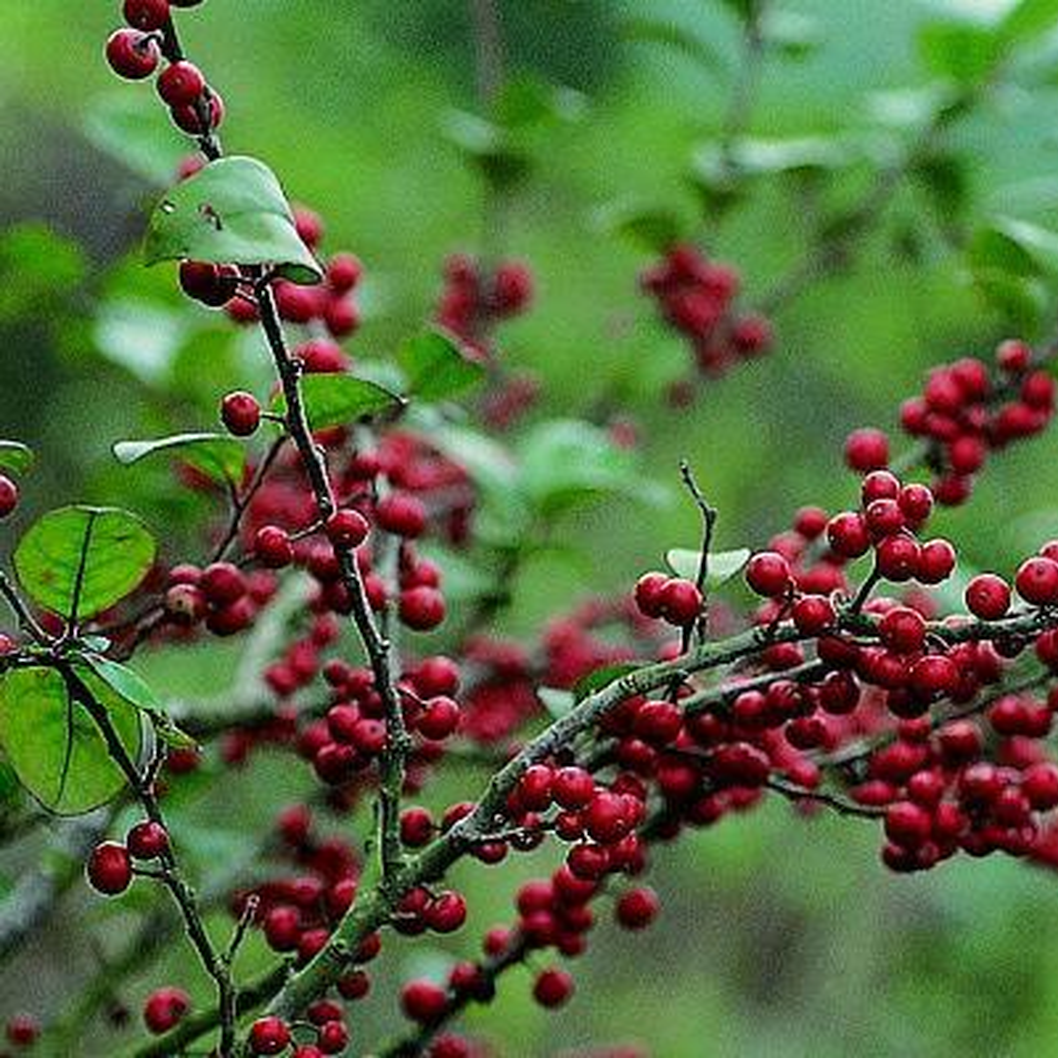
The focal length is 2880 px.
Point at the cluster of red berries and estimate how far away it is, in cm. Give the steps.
Position in the image: (966, 419)
Edges: (858, 472), (1051, 376)
Size in pixels = sqrt((1051 - 858)^2 + (472 - 376)^2) = 216 px
Real size ≈ 3.8 cm
Distance from the camera = focal length * real size / size in pixels = 2880 * 3.8 / 216 = 50.7 cm
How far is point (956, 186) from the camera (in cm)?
67.7
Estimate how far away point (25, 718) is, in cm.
40.4
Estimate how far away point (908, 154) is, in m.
0.67
